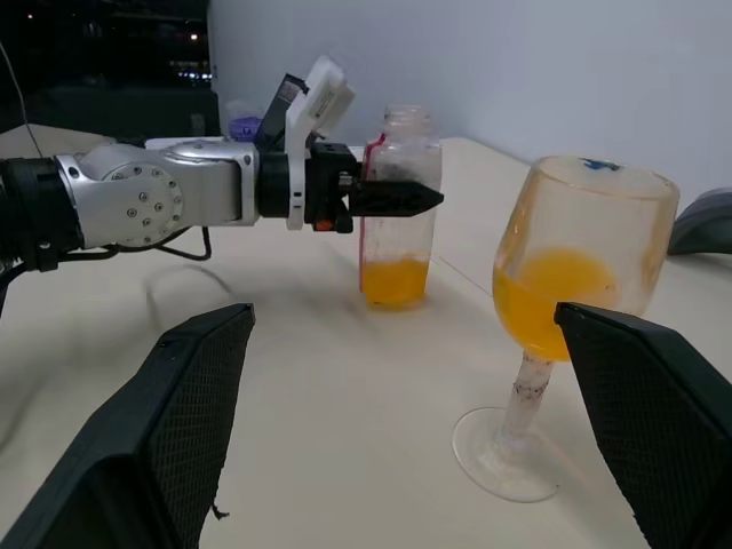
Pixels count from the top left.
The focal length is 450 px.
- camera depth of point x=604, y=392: 8.4 cm.
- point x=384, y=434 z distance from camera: 27.6 cm.
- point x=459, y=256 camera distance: 47.5 cm.
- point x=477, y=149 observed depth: 80.9 cm.
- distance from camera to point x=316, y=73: 30.1 cm.
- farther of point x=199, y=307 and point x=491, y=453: Point x=199, y=307.
